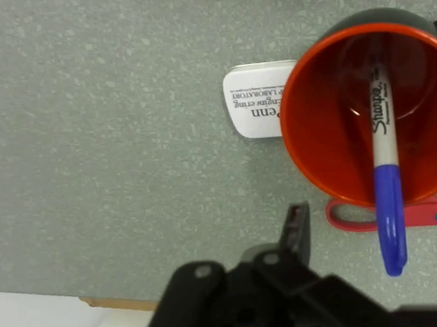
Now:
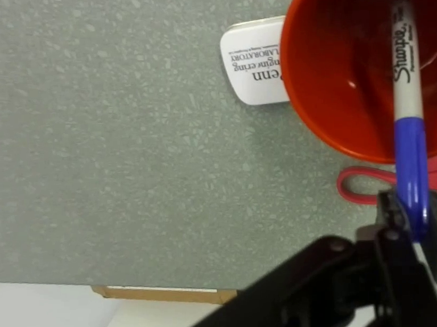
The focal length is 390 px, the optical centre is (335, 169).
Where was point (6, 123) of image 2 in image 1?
[12, 141]
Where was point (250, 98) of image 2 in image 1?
[248, 132]
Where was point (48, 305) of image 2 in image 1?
[33, 312]
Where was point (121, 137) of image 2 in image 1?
[122, 159]
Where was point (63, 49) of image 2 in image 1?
[73, 77]
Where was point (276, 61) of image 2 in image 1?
[274, 101]
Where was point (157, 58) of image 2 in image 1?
[162, 91]
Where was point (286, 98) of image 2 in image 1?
[281, 134]
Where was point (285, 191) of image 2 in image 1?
[277, 215]
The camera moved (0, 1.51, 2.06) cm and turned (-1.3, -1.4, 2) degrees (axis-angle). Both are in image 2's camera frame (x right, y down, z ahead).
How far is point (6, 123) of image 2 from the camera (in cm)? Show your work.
Same point in image 1: (12, 141)
Lens distortion: small
With the camera's turn undone = (12, 141) rotated by (1.3, 1.4, -2) degrees = (26, 144)
Shift in y = 144 - 123 = 21 px
Pixels from centre = 144 - 169 = -25 px
Depth = (focal length * move down - pixels from centre * move ahead) / shift = (390 * 1.51 - (-25) * 2.06) / 21 = (588.9 - (-51.5)) / 21 = 640.4 / 21 = 30.5 cm
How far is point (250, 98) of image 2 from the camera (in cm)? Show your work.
Same point in image 1: (248, 132)
Lens distortion: small
With the camera's turn undone = (248, 132) rotated by (1.3, 1.4, -2) degrees = (256, 126)
Shift in y = 126 - 98 = 28 px
Pixels from centre = 126 - 169 = -43 px
Depth = (focal length * move down - pixels from centre * move ahead) / shift = (390 * 1.51 - (-43) * 2.06) / 28 = (588.9 - (-88.58)) / 28 = 677.48 / 28 = 24.2 cm
